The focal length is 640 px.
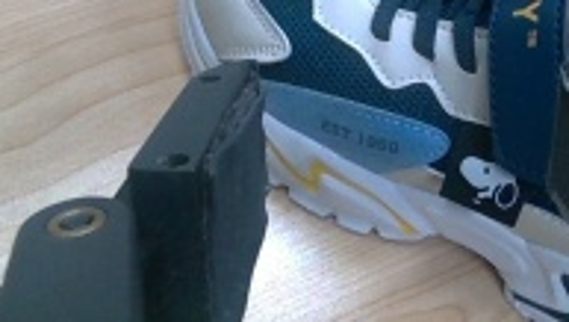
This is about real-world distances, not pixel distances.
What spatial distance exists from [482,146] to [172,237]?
12.2cm

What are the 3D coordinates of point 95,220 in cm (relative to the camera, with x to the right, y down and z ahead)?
(-2.2, 0.7, 7.9)

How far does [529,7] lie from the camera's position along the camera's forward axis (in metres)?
0.162

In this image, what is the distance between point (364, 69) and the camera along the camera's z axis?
0.616ft

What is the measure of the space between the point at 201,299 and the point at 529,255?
0.137m

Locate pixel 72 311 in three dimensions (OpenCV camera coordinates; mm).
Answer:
(-20, 14, 65)

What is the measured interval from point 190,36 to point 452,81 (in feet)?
0.297

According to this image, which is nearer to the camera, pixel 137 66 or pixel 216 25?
pixel 216 25

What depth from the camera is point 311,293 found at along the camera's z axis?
19.9 centimetres

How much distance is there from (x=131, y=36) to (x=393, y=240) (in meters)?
0.115

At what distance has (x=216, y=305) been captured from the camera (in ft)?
0.281

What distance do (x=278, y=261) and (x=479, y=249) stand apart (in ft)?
0.211

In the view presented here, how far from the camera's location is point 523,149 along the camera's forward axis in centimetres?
16.9

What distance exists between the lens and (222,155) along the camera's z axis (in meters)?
0.085

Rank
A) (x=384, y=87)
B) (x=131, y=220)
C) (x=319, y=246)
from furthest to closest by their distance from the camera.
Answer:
(x=319, y=246)
(x=384, y=87)
(x=131, y=220)

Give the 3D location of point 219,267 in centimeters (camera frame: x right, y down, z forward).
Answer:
(-0.8, 1.4, 8.5)

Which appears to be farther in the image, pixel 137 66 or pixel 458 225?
pixel 137 66

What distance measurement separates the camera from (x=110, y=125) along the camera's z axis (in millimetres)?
213

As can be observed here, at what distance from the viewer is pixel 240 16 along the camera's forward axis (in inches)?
7.79

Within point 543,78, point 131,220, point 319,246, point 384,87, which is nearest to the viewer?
point 131,220

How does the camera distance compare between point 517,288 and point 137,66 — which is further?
point 137,66

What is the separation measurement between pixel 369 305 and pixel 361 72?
2.84 inches

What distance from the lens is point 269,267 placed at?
0.657 feet
